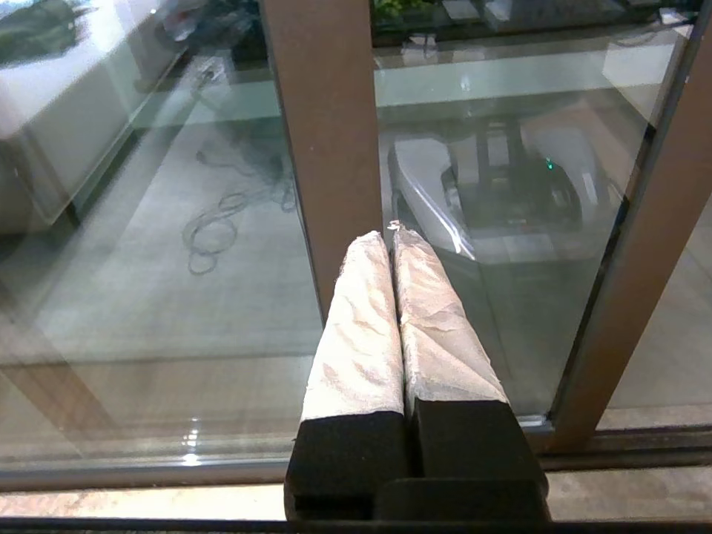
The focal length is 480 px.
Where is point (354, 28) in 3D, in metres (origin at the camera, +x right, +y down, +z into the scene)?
(-0.001, -0.159, 0.324)

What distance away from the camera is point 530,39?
41.9 centimetres

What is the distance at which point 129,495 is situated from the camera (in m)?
1.086

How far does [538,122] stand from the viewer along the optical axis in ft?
1.572

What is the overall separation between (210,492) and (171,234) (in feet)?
2.387

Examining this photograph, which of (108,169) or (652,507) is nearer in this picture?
(108,169)

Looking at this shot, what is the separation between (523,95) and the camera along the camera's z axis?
459 millimetres

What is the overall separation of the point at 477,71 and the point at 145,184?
0.368 m

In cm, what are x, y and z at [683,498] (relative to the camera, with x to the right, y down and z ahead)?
(64.6, 45.7, 95.7)

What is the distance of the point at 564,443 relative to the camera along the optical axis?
103.4cm

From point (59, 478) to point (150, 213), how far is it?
0.885 meters

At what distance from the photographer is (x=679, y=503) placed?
3.115 ft

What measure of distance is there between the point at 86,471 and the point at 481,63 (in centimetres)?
117.6

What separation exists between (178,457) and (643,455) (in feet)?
3.290

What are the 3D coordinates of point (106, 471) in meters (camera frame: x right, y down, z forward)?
(-0.571, 0.467, 1.078)

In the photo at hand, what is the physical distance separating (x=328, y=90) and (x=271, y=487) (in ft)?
3.102

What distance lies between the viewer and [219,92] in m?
0.452

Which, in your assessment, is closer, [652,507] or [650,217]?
[650,217]

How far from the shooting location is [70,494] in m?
1.108

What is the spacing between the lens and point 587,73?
1.448 feet
